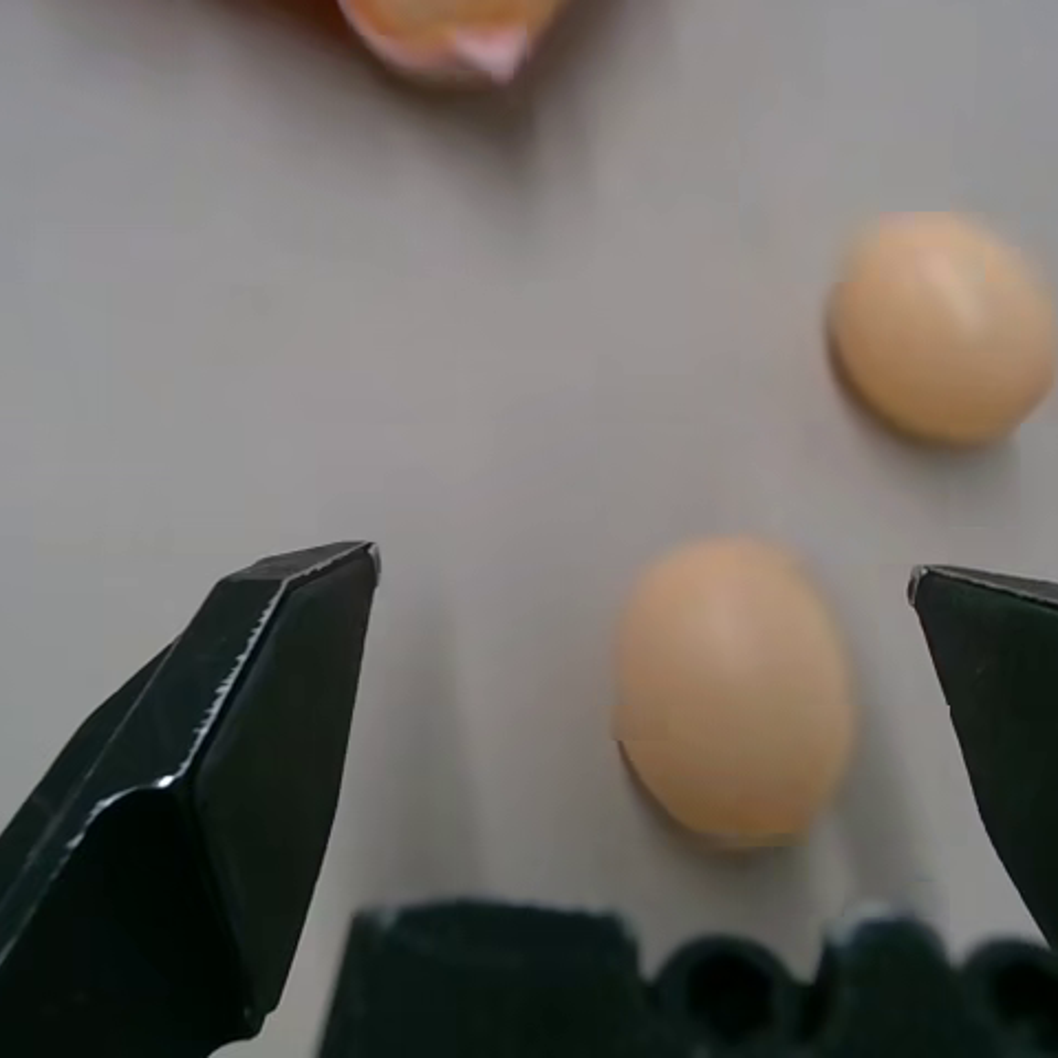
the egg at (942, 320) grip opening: 47 mm
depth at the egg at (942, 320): 162 mm
